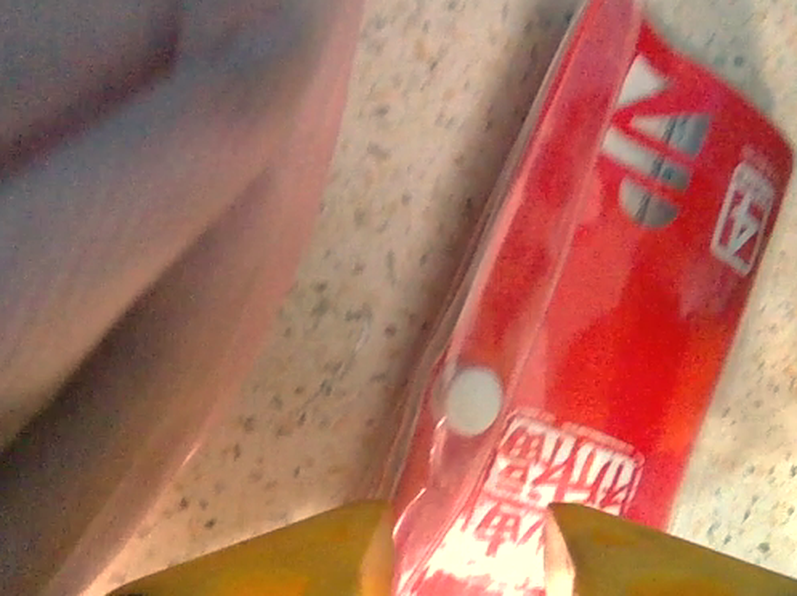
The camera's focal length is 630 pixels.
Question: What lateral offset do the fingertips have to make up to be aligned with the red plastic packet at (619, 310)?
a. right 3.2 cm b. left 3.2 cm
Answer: a

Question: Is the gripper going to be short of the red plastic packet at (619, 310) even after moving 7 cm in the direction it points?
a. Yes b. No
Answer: b

